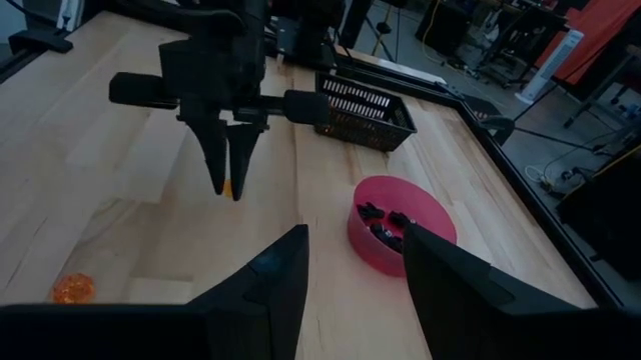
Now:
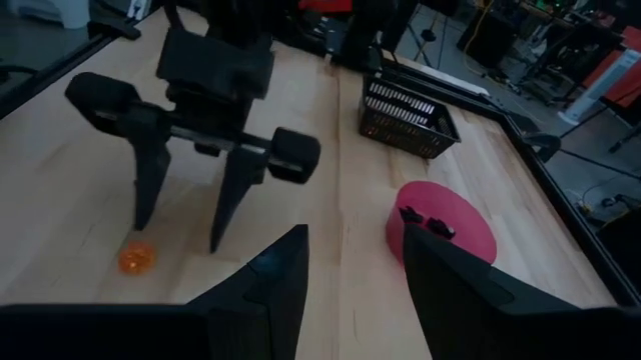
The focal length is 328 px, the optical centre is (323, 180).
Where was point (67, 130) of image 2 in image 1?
out of view
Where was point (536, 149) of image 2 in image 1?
[492, 133]
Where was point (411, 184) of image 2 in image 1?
[369, 179]
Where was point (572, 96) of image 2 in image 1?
[526, 77]
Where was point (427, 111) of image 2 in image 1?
[382, 104]
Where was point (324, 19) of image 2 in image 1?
[273, 18]
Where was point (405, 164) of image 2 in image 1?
[364, 159]
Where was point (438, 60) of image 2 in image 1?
[395, 52]
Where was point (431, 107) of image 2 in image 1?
[386, 100]
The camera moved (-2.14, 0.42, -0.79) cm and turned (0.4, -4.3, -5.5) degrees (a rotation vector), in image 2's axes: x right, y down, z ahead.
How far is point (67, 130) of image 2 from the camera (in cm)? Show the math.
In image 1: out of view, so can't triangulate
Depth: about 31.6 cm
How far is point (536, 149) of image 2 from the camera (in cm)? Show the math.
In image 1: (492, 133)
Lens distortion: small
Corrected for the turn = (492, 133) rotated by (-0.4, 4.3, 5.5) degrees = (528, 152)
Shift in x = 528 - 536 = -8 px, too small to triangulate
Depth: about 67.8 cm
